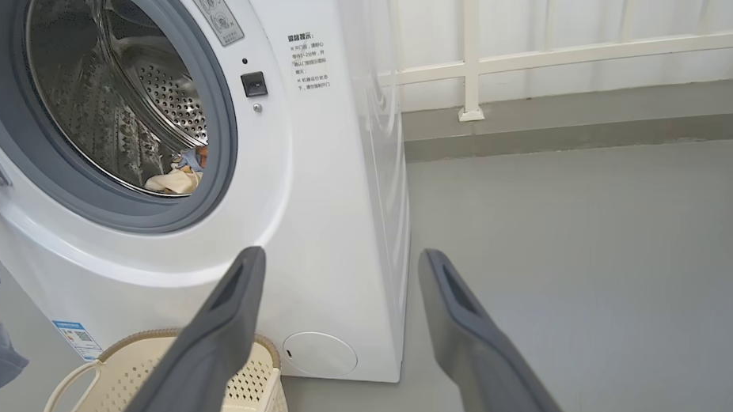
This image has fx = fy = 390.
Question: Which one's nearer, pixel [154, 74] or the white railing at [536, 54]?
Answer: The nearer one is pixel [154, 74].

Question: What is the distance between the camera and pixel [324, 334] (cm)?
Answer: It's 50.8 cm away.

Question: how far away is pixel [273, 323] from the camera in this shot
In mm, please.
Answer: Estimated at 508 mm.

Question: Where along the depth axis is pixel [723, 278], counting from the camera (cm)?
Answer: 62.9 cm.

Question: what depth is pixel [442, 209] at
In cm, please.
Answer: It's about 90.8 cm away.

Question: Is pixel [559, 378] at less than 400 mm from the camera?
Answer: no

